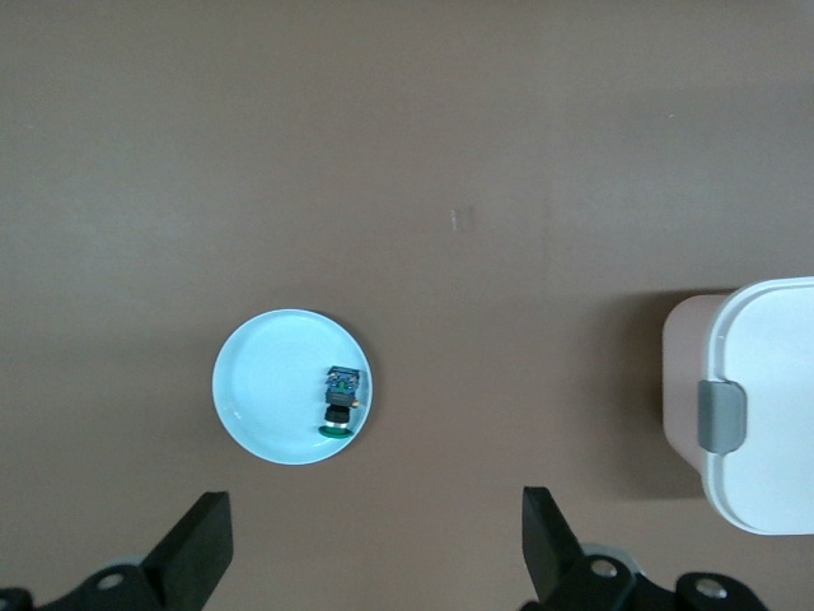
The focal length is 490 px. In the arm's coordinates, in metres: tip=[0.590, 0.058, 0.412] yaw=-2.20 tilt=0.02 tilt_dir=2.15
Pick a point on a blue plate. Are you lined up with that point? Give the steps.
Blue plate: pixel (291, 385)
Going straight down, the gripper lands at: (405, 324)
Gap right in the image ≈ -0.137 m
Gap up in the image ≈ -0.070 m
Image right, in the arm's axes = (cos(yaw), sin(yaw)) = (cos(-2.20), sin(-2.20)) = (-0.589, -0.808)
Image up, in the arm's axes = (-sin(yaw), cos(yaw)) = (0.808, -0.589)
Move = gap right * image right + gap up * image up = -0.137 * (-0.589, -0.808) + (-0.070) * (0.808, -0.589) = (0.024, 0.152) m
Goal = tip + move = (0.590, 0.058) + (0.024, 0.152) = (0.614, 0.210) m
Length of the move = sqrt(0.024^2 + 0.152^2) = 0.154 m
Lined up (within 0.02 m)? 0.154 >= 0.02, so no
